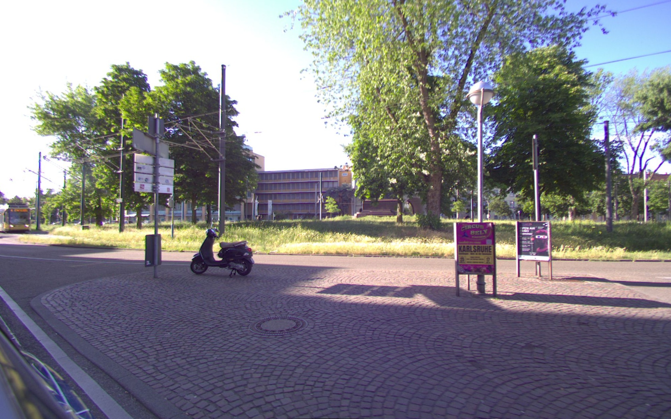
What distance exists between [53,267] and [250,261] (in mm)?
8023

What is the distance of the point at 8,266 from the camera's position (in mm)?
12200

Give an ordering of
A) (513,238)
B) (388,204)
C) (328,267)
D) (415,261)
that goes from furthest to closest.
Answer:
(388,204)
(513,238)
(415,261)
(328,267)

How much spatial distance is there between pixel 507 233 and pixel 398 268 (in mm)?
14318

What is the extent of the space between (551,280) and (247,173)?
25.5 m

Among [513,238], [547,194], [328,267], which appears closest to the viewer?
[328,267]

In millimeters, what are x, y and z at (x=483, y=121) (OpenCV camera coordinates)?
(2695, -1486, 6144)

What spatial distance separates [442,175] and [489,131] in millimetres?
3550

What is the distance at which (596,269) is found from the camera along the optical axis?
33.6 ft

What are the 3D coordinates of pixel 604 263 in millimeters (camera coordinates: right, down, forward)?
(9284, 1835, 11829)

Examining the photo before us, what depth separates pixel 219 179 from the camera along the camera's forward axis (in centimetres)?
2244

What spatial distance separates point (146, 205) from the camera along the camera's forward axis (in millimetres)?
33528

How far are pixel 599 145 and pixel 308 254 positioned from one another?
22.8 m

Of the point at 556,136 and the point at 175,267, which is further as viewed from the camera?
the point at 556,136

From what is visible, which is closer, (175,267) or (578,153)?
(175,267)

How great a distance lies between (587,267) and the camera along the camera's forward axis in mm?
10772

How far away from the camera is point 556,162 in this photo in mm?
24975

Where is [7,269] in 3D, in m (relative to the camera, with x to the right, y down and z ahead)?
(-10.48, 1.95, 11.33)

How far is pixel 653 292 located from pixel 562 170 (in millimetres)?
21192

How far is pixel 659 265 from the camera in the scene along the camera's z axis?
37.2 ft

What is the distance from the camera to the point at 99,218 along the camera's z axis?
39233mm

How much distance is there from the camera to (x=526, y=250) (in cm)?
790

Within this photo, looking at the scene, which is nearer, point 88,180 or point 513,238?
point 513,238
